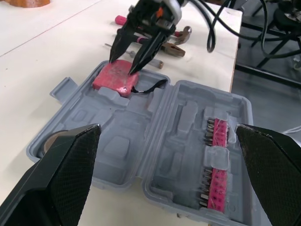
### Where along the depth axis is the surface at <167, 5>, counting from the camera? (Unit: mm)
258 mm

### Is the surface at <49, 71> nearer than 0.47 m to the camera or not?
yes

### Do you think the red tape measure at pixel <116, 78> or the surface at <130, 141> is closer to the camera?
the surface at <130, 141>

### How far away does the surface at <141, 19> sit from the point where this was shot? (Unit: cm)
28.3 cm

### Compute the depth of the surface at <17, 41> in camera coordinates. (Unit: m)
0.389 m

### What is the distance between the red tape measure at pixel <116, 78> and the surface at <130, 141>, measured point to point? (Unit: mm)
112 mm

